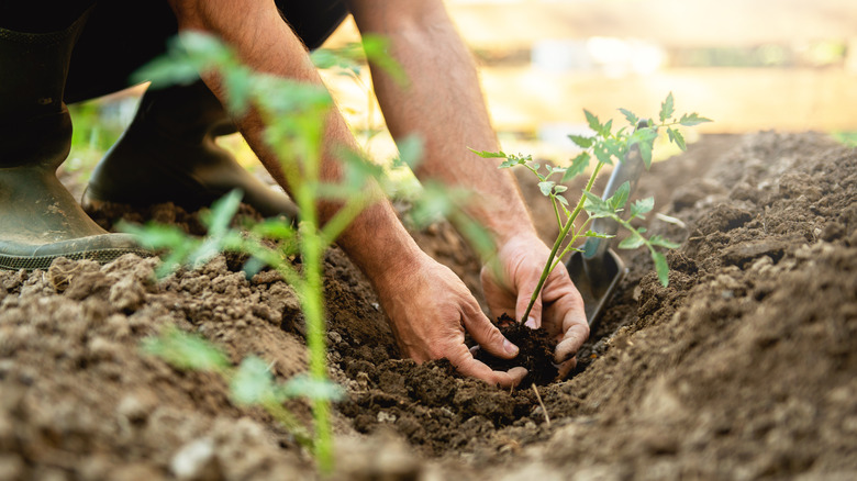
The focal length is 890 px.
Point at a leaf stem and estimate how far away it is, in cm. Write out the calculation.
Position in the image: (559, 243)
Endpoints: (522, 322), (600, 161)
Apparent size = sqrt((600 - 522)^2 + (322 - 161)^2) = 179 px
True size: about 16.3 cm
Depth = focal length * true size / apparent size = 890 * 16.3 / 179 = 81.0 cm
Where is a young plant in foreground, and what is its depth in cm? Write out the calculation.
Position in the image: (305, 188)
Endpoints: (216, 40), (325, 468)
Apparent size = sqrt((325 - 216)^2 + (468 - 40)^2) = 442 px
True size: about 27.4 cm
Depth = focal length * true size / apparent size = 890 * 27.4 / 442 = 55.2 cm
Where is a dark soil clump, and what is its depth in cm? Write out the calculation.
Position in the image: (526, 354)
Endpoints: (494, 323), (556, 375)
Apparent size = sqrt((556 - 494)^2 + (375 - 323)^2) = 81 px
True size: about 7.3 cm
Depth = focal length * true size / apparent size = 890 * 7.3 / 81 = 80.2 cm
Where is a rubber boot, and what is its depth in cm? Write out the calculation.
Position in the image: (179, 158)
Endpoints: (111, 149), (287, 196)
Apparent size = sqrt((287 - 111)^2 + (196 - 149)^2) = 182 px
True size: about 22.0 cm
Depth = focal length * true size / apparent size = 890 * 22.0 / 182 = 107.6 cm
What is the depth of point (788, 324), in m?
0.581
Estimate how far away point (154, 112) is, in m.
1.061
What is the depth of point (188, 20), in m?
0.765
